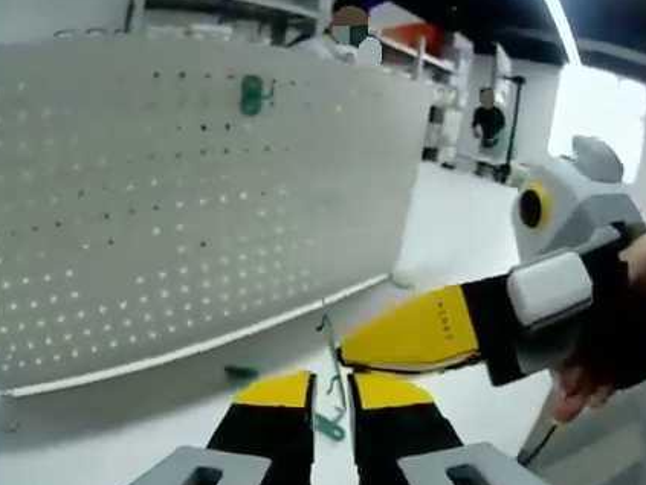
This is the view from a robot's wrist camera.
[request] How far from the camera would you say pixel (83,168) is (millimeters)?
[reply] 226
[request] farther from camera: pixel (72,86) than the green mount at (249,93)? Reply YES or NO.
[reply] NO.
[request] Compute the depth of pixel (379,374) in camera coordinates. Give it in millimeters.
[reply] 112
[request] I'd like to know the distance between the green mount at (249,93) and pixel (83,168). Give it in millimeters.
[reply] 183
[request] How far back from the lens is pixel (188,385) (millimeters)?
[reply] 342
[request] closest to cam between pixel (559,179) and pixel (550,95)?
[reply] pixel (559,179)
